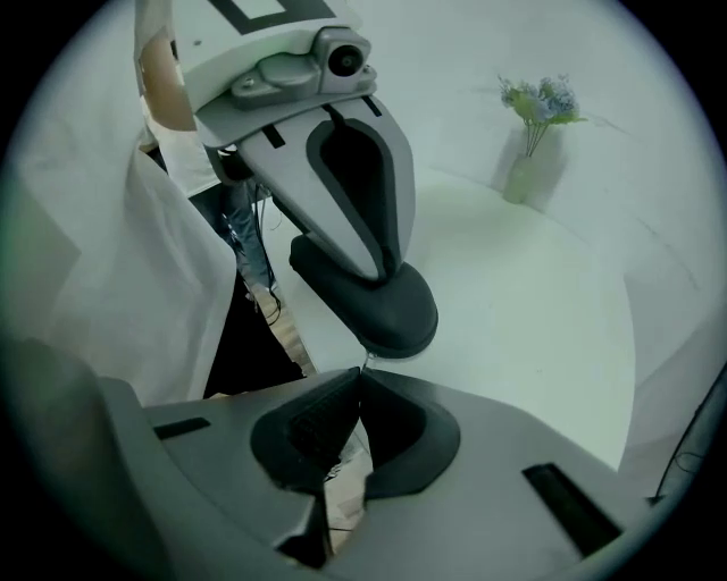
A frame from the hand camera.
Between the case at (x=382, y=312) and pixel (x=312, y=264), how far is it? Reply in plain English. I'd say 0.06 m.
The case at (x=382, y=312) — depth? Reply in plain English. Its depth is about 0.12 m.
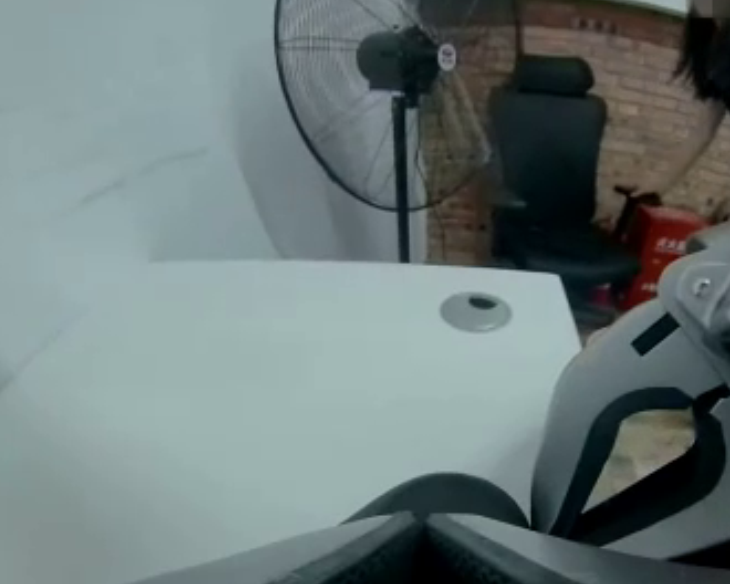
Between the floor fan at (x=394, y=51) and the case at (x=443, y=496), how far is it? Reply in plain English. I'd say 0.89 m.
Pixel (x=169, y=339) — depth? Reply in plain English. Its depth is about 0.32 m.
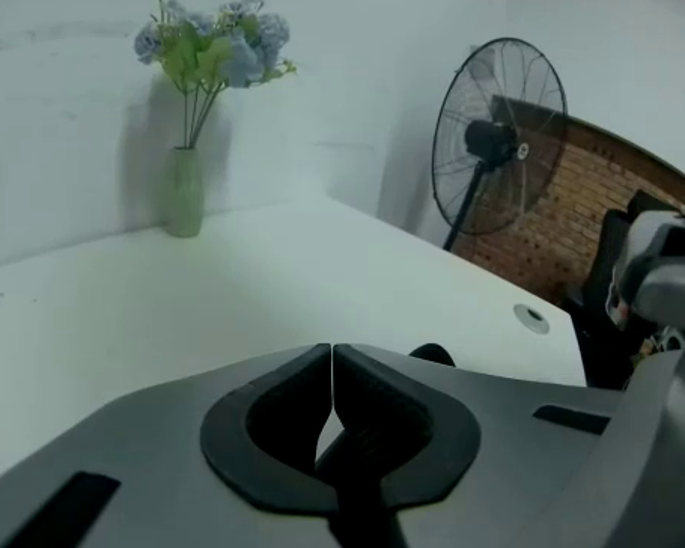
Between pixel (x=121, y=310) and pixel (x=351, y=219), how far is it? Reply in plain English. I'd say 0.41 m.
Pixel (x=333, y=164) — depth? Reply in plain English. Its depth is about 0.53 m.
